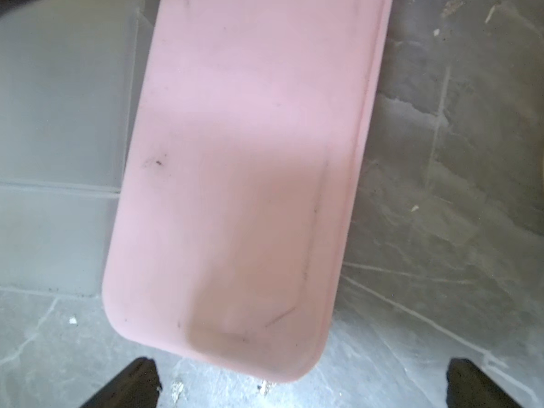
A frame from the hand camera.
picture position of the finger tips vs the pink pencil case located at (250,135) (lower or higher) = lower
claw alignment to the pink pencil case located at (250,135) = 1.7 centimeters left, 5.5 centimeters up
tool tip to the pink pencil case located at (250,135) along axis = 5.1 centimeters
